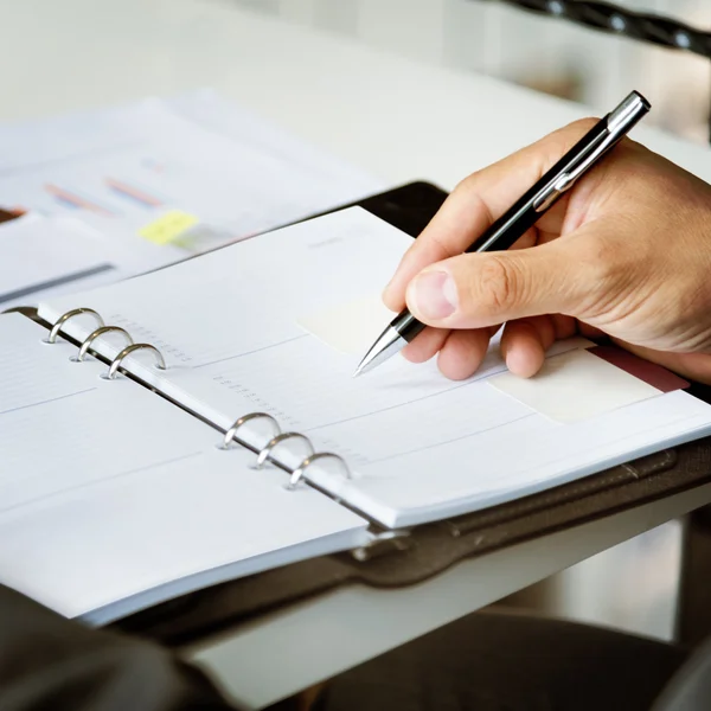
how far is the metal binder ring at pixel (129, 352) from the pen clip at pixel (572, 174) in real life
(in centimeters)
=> Approximately 16.2 centimetres.
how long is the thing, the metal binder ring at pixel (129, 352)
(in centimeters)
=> That's around 2.0 centimetres.
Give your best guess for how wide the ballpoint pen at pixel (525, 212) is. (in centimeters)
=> Approximately 0.9 centimetres.
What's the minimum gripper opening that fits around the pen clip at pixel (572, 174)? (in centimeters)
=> Maybe 0.3 centimetres.
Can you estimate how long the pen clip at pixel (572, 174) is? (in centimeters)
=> around 3.7 centimetres
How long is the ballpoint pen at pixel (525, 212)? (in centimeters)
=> Probably 13.6 centimetres.
